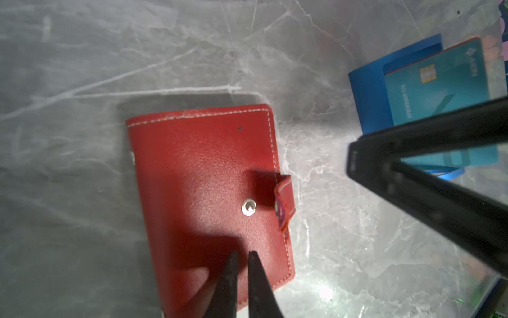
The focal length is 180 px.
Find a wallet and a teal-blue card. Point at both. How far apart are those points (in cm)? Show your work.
Wallet: at (209, 177), depth ≈ 8.6 cm
Teal-blue card: at (441, 84), depth ≈ 13.4 cm
Offset in the image plane ≈ 17.7 cm
Depth offset = 13.4 − 8.6 = 4.8 cm
Total distance = √(offset in the image plane² + depth offset²) = √(17.7² + 4.8²) = 18.3 cm
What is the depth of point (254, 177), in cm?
9.6
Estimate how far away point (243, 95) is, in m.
0.115
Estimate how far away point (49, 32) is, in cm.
7.9
